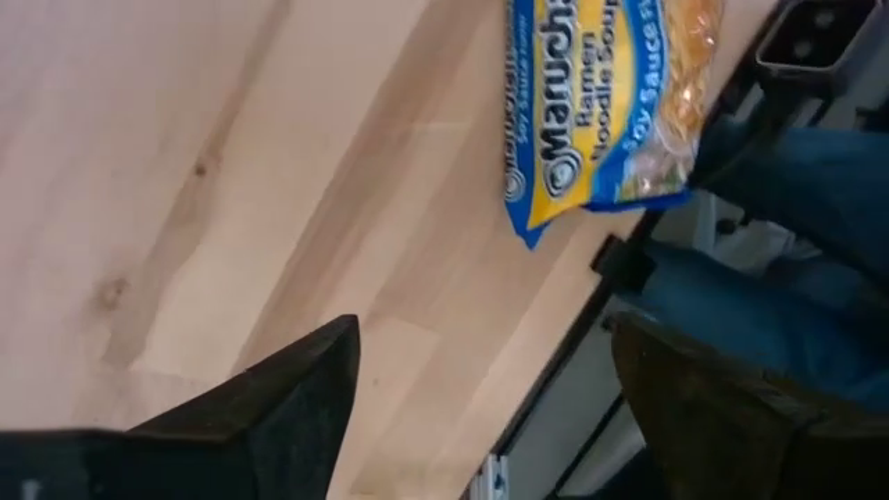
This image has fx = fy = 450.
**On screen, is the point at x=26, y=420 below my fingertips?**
yes

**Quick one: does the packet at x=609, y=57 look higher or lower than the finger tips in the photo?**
higher

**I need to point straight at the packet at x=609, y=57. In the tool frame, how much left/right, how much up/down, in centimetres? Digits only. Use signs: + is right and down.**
(+5.6, -6.9)

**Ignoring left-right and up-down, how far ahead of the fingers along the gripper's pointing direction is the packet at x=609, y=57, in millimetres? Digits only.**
106

